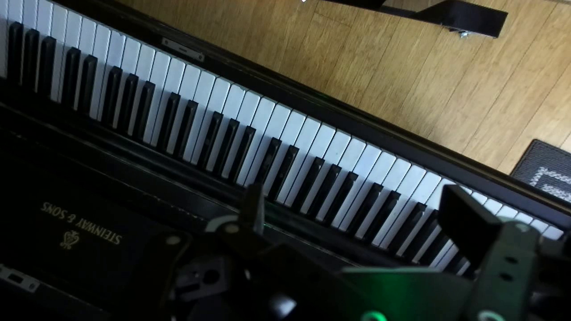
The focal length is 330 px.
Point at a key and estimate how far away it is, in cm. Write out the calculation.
Position in the image: (276, 120)
Edges: (271, 136), (284, 106)
Span in the image = sqrt((284 - 271)^2 + (136 - 106)^2) = 33 px
Physical span: about 4.9 cm
Depth = focal length * physical span / span in the image = 330 * 4.9 / 33 = 49.0 cm
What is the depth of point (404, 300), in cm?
8.5
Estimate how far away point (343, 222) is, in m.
0.518
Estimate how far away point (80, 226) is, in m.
0.420
